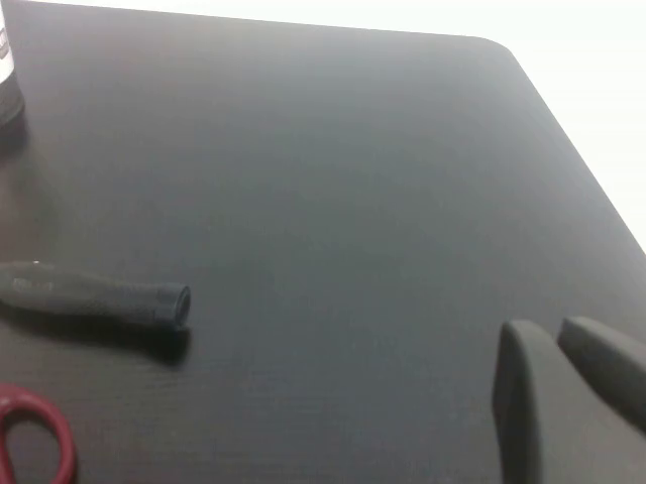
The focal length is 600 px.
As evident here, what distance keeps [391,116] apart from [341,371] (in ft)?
0.80

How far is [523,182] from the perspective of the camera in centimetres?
42.4

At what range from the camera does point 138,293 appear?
28.3 centimetres

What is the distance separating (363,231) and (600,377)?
0.864ft

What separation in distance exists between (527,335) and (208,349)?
188 mm

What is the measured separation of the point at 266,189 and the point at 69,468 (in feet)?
0.65

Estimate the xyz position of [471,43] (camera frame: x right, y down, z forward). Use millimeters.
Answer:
(153, -199, 594)

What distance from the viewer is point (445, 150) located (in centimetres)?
43.6

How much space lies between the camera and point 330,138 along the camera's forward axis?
0.42m

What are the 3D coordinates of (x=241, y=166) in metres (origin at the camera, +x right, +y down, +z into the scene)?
(-0.045, -0.051, 0.379)

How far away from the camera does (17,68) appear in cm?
41.4

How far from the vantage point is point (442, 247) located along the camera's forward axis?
0.36 meters

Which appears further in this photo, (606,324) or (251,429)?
(606,324)

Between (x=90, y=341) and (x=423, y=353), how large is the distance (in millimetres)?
153

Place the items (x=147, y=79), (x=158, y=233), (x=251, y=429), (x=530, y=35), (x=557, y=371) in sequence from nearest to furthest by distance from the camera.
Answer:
(x=557, y=371)
(x=251, y=429)
(x=158, y=233)
(x=147, y=79)
(x=530, y=35)

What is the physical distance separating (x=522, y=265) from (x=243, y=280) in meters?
0.17

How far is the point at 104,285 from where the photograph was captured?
0.922ft

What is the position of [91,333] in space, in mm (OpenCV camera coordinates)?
(-98, 37, 268)

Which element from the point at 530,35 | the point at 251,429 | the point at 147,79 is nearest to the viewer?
the point at 251,429

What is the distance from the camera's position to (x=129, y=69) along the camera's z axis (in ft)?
1.44

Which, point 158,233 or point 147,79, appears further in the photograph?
point 147,79

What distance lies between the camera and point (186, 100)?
1.388ft

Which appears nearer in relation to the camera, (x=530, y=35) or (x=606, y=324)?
(x=606, y=324)
